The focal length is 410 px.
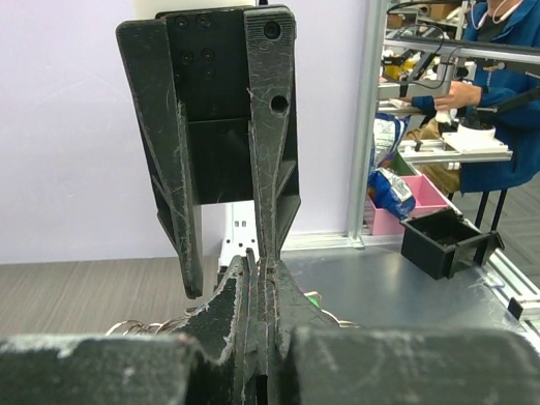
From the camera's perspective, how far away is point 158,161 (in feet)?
0.576

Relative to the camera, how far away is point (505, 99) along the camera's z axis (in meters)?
1.185

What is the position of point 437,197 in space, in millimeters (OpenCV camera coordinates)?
(379, -12, 920)

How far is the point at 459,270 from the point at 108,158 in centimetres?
71.1

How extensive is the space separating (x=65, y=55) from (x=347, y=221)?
2.060ft

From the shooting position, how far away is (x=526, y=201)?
266.6cm

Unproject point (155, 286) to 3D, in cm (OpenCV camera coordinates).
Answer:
(-21.7, 15.9, 76.4)

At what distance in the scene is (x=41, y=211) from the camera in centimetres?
82.0

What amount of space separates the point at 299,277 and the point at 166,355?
755mm

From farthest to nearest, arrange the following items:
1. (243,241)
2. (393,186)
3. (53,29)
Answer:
(393,186), (53,29), (243,241)

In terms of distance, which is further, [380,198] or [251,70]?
[380,198]

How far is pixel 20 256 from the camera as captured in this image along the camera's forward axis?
0.859 m

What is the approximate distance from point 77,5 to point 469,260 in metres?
0.827

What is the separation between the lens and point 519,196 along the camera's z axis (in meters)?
2.728

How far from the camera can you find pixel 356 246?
867mm

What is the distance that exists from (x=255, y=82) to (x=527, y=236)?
2.575m

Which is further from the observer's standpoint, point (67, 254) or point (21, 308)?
point (67, 254)

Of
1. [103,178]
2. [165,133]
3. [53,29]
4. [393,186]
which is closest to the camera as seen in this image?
[165,133]

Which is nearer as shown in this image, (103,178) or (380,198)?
(103,178)

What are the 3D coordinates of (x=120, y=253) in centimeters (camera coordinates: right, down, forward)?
(-32.4, 11.0, 87.4)

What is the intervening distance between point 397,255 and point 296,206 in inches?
26.36

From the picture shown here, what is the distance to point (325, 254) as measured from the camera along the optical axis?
33.31 inches

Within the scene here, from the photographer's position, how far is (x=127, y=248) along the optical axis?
870 mm
